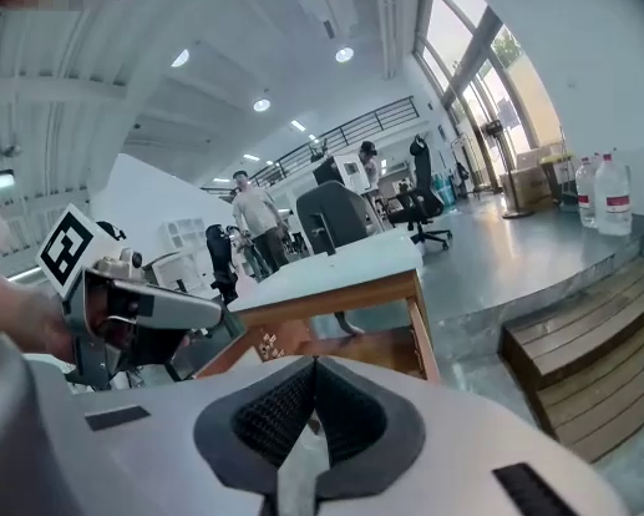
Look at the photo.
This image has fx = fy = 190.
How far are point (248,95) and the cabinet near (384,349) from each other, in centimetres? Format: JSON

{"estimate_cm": 798.3}

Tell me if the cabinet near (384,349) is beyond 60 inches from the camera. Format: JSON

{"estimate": false}

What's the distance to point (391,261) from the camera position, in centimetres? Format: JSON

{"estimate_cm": 40.1}

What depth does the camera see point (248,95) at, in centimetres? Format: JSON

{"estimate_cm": 510.8}

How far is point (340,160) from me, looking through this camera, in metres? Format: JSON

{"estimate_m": 1.825}

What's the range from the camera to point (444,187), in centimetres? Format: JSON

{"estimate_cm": 422.0}

